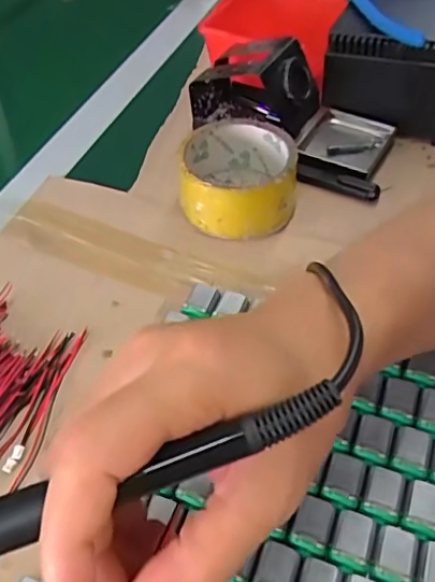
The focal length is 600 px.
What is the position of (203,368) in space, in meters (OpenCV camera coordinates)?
(-0.005, 0.024, 0.192)

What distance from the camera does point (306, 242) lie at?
426mm

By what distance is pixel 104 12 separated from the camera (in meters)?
1.14

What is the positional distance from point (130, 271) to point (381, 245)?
0.663 feet

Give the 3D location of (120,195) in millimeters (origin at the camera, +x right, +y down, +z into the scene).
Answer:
(-77, -76, 471)

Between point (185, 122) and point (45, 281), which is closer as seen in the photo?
point (45, 281)

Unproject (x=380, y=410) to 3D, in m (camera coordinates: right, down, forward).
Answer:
(0.088, 0.064, 0.332)

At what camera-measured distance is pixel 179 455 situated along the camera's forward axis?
0.621 feet

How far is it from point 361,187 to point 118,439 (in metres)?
0.33

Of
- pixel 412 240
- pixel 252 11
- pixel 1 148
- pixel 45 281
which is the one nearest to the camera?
pixel 412 240

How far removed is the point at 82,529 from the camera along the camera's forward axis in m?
0.17

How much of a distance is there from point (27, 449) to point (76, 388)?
0.04m

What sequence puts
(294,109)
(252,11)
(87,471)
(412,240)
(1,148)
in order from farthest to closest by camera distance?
(1,148), (252,11), (294,109), (412,240), (87,471)

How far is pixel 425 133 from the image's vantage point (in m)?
0.50

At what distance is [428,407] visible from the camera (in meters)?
0.33

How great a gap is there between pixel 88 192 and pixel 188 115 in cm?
11.1

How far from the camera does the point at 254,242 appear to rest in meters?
0.43

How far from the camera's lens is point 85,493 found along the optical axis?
0.568 feet

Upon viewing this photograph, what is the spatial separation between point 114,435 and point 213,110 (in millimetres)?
421

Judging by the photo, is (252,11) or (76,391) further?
(252,11)

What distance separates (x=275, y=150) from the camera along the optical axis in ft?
1.50

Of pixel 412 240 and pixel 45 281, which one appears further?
pixel 45 281

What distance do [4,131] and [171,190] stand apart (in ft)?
2.45
